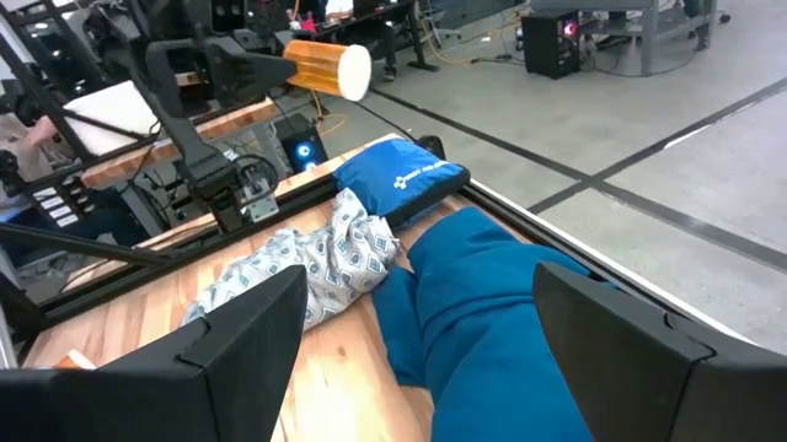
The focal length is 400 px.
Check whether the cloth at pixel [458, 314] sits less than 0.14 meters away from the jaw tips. No
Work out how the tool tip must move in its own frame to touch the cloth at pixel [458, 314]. Right 0.048 meters, down 0.151 meters, forward 0.212 meters
